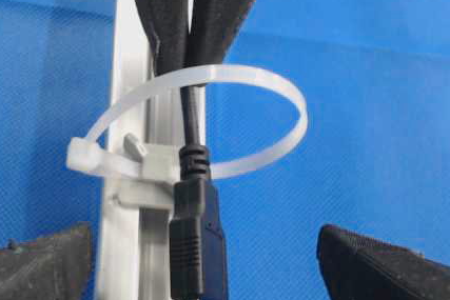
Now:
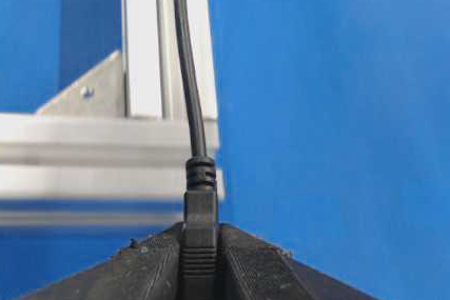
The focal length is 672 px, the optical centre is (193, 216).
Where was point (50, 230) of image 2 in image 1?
out of view
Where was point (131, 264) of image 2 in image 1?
on the gripper
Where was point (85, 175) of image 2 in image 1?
out of view
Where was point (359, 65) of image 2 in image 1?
out of view
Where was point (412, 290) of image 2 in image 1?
out of view
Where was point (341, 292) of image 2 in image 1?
on the gripper
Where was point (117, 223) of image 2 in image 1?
out of view
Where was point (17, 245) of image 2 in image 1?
out of view
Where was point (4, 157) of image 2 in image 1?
out of view
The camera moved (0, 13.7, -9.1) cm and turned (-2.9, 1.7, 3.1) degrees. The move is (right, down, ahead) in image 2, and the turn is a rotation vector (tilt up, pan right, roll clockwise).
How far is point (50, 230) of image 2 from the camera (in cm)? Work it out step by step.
Same point in image 1: out of view, so can't triangulate
Depth by eye ≈ 22.2 cm
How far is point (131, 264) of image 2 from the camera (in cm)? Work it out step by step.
Same point in image 1: it moves with the camera, so can't triangulate
Depth by eye ≈ 11.0 cm
